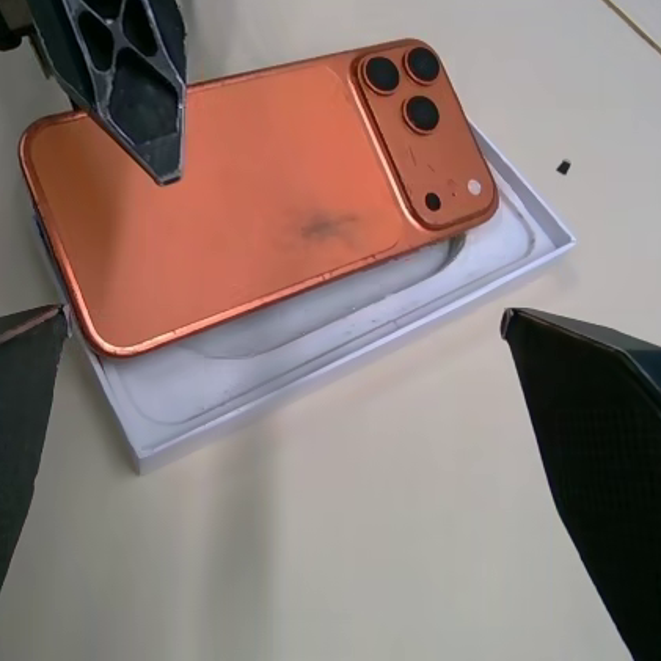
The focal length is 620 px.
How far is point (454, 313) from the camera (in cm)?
22.0
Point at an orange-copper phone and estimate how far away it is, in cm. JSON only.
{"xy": [333, 165], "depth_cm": 20.0}
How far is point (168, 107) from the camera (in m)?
0.12
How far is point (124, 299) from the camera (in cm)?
16.6
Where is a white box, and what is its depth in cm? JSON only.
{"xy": [186, 393], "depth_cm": 18.9}
